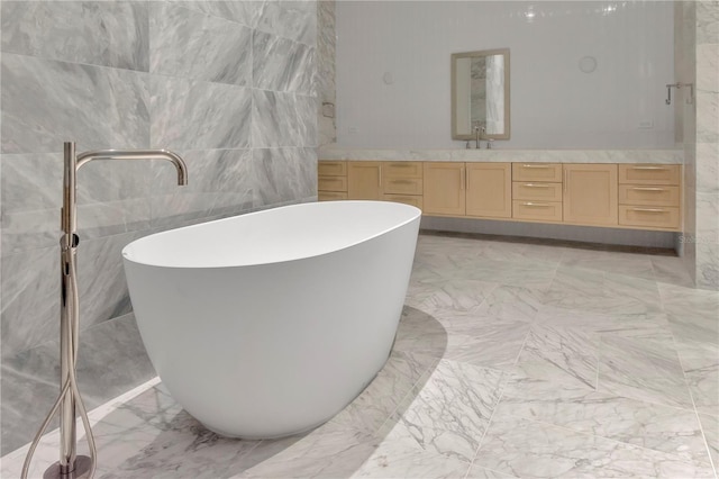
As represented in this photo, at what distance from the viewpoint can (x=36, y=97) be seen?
1.61 m

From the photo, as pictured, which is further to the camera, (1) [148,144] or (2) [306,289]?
(1) [148,144]

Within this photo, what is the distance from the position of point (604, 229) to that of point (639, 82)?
52.9 inches

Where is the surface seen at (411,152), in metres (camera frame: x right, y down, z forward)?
(0.51, -0.84, 4.89)

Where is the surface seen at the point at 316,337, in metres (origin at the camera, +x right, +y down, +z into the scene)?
(-0.13, 0.29, 1.51)

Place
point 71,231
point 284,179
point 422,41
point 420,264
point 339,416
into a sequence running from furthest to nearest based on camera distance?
point 422,41 → point 420,264 → point 284,179 → point 339,416 → point 71,231

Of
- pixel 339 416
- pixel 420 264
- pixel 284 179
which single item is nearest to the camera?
pixel 339 416

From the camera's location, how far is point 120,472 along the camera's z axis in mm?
1439

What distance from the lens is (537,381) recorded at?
1.98m

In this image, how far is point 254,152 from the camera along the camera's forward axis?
2.62 metres

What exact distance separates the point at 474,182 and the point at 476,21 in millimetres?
1759

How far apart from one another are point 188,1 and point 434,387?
1.91 metres

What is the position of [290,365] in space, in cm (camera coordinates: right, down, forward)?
(-20, 37, 148)

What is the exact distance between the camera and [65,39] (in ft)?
5.53

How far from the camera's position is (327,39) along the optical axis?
580 centimetres

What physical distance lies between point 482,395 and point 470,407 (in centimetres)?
11

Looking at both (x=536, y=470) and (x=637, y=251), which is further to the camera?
(x=637, y=251)

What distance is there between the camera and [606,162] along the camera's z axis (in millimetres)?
4129

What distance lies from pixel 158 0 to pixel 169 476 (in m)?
1.75

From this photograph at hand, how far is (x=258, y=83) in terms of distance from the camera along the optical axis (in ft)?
8.60

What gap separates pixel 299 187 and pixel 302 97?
0.53m

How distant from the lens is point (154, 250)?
1754 mm
